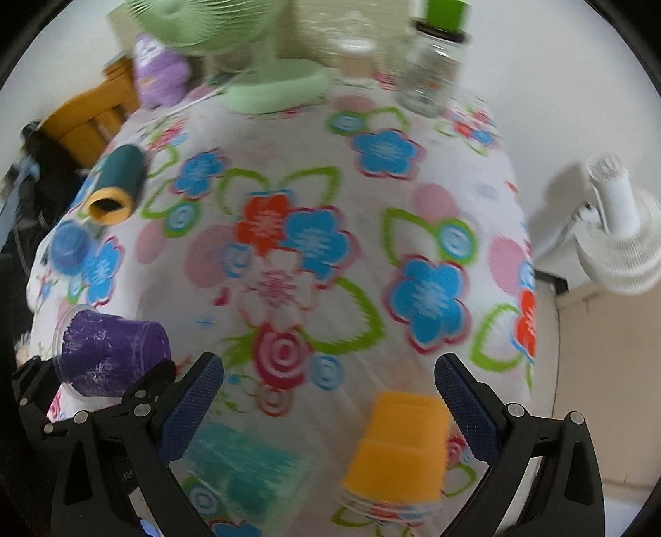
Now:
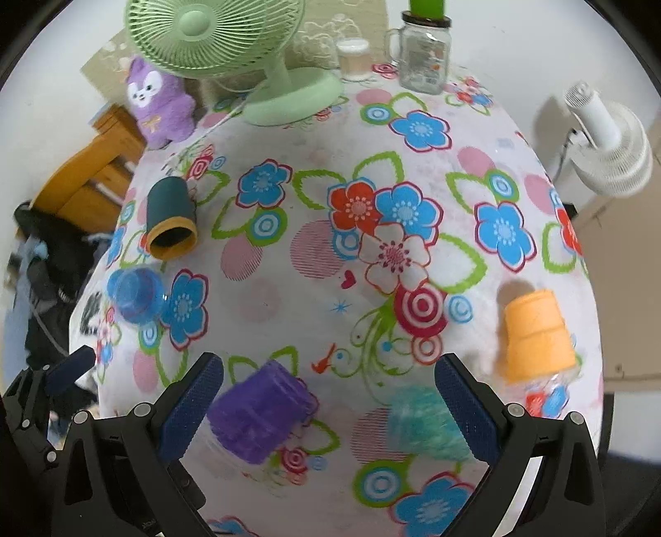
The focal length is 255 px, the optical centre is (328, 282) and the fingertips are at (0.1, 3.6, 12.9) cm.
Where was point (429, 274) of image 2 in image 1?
[306, 320]
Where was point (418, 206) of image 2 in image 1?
[331, 238]
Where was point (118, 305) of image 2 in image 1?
[61, 251]
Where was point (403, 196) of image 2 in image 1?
[318, 222]
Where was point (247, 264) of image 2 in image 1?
[152, 250]
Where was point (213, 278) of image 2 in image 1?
[127, 254]
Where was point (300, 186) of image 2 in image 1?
[226, 184]
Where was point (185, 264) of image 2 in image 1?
[115, 232]
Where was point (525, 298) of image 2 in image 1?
[400, 397]
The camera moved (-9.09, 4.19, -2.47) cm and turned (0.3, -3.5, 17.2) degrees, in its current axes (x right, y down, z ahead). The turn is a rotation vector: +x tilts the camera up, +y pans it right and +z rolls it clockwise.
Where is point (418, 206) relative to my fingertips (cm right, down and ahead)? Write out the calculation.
Same point in image 1: (331, 238)
Lens distortion: too large to triangulate
Estimated depth ≈ 24.9 cm
Right of the camera ≈ 9.5 cm
Down from the camera ≈ -8.0 cm
Offset = (right, down, depth) - fingertips = (9.5, -8.0, 24.9) - (0.1, 3.6, 12.9) = (9.4, -11.6, 12.0) cm
Between the fingers? no
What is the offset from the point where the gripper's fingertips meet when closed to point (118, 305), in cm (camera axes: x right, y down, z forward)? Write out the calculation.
Same point in image 1: (61, 251)
Lens distortion: too large to triangulate
Estimated depth ≈ 20.8 cm
Right of the camera ≈ -23.1 cm
Down from the camera ≈ 2.5 cm
Offset = (right, down, depth) - fingertips = (-23.1, 2.5, 20.8) - (0.1, 3.6, 12.9) = (-23.2, -1.1, 7.9) cm
Between the fingers? no
